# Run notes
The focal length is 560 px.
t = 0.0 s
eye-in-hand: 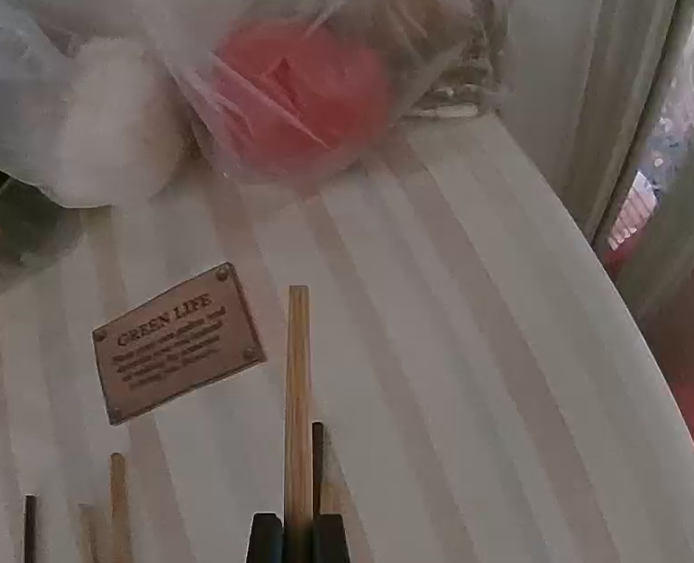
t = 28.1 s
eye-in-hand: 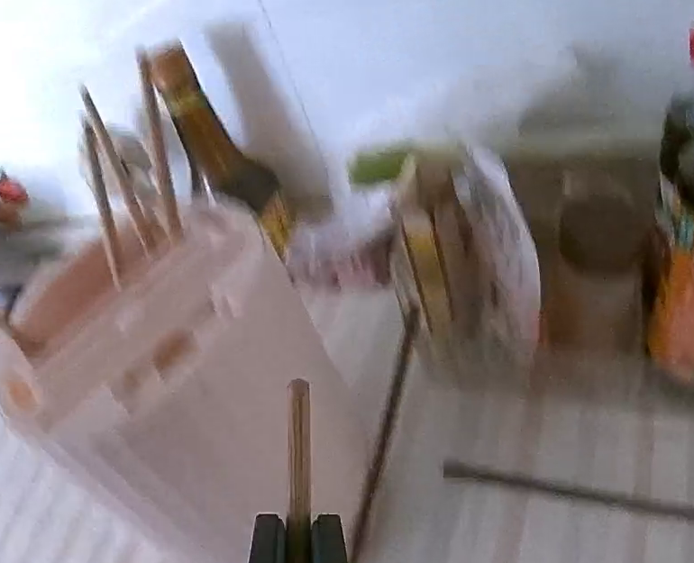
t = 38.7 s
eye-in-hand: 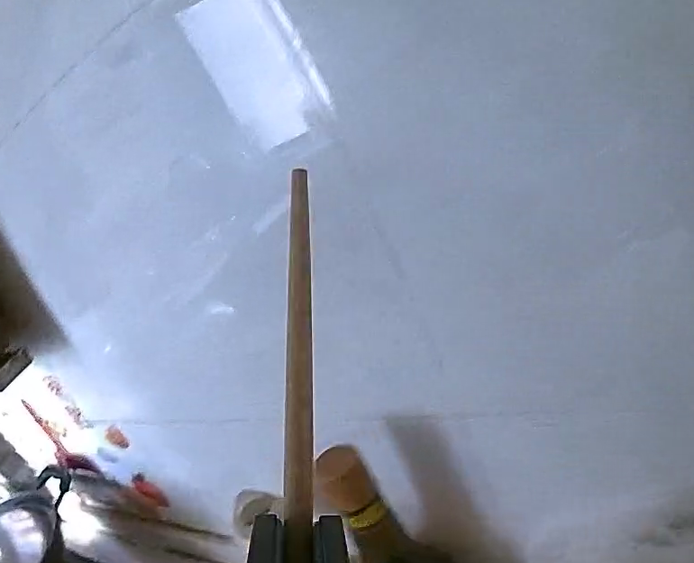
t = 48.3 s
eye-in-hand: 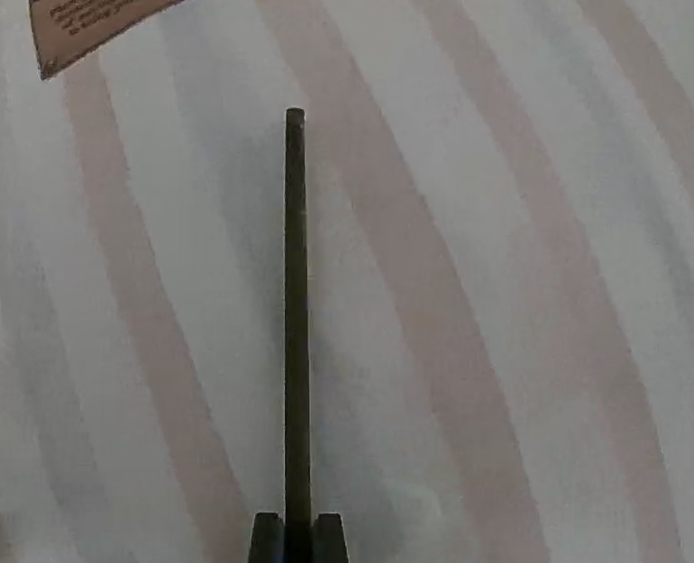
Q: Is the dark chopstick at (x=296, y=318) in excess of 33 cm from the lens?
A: No
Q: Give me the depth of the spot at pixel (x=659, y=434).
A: 11.7 cm
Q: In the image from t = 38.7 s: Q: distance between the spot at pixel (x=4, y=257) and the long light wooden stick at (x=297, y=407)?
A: 46.2 cm
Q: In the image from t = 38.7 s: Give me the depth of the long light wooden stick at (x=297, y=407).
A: 13.3 cm
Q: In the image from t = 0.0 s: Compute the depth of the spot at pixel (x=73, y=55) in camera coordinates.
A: 16.6 cm
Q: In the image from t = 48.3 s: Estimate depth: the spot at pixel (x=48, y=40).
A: 15.7 cm
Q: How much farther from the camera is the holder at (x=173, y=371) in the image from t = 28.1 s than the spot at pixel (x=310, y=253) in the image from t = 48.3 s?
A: 5.6 cm
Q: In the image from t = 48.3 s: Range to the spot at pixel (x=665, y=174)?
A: 13.0 cm
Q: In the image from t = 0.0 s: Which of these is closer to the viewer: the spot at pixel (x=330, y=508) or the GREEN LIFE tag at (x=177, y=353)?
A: The spot at pixel (x=330, y=508)
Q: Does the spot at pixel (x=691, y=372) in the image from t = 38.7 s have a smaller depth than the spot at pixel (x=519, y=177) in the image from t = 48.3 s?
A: No
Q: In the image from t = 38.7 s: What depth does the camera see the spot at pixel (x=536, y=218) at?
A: 24.6 cm
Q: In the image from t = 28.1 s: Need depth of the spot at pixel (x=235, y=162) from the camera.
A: 45.9 cm
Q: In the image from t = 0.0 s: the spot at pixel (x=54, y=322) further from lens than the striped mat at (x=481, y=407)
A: Yes
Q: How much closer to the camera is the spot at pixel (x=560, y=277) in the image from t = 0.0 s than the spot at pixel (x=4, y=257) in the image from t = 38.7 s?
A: 25.4 cm
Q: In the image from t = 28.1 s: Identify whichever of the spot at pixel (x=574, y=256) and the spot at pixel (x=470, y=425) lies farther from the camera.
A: The spot at pixel (x=470, y=425)
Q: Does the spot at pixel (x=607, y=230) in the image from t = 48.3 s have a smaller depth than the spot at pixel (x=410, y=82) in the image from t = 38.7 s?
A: Yes
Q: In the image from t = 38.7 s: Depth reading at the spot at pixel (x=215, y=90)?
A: 27.9 cm
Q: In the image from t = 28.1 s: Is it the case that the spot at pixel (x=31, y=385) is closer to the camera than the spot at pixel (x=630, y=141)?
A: Yes
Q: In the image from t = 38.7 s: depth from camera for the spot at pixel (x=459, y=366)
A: 31.3 cm
